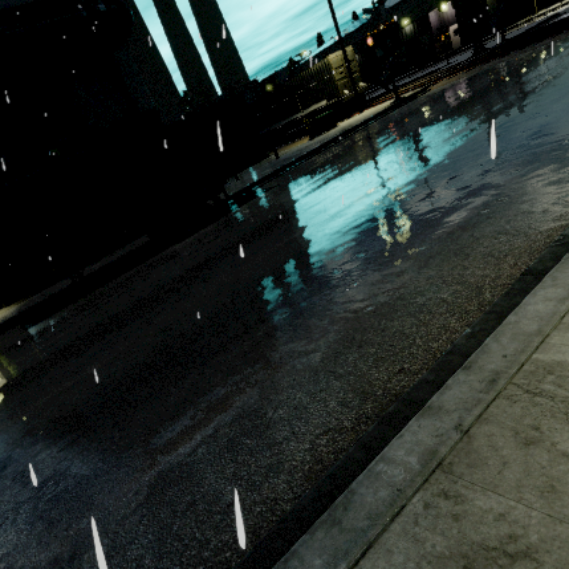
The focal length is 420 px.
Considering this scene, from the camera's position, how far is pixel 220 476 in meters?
3.22

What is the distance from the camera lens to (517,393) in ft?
8.58

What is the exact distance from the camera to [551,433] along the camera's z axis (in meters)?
2.28

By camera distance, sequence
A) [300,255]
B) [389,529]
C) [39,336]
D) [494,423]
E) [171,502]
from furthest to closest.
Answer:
[39,336]
[300,255]
[171,502]
[494,423]
[389,529]

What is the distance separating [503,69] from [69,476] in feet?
76.3

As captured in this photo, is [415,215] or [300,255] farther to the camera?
[300,255]

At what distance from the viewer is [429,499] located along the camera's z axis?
2.14 metres

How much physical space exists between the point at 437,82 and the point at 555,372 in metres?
29.1

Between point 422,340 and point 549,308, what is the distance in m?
1.03

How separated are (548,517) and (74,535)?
3366 mm

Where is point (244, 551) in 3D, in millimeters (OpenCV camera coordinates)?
(-253, 1704, 2505)

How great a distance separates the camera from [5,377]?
8.45m

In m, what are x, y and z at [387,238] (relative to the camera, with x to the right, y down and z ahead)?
(1.55, -0.67, 6.88)

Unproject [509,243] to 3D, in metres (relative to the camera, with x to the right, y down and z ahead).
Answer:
(2.48, -0.42, 5.11)

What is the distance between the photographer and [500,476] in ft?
6.99

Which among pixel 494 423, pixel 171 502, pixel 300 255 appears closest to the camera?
pixel 494 423

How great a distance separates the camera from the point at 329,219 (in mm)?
9422

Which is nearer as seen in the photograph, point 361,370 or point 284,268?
point 361,370

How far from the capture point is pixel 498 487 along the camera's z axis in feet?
6.83

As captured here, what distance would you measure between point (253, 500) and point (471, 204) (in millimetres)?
5548

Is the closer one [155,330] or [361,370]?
[361,370]

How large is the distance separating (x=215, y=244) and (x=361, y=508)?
10492 millimetres

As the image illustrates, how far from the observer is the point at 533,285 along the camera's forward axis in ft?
13.1
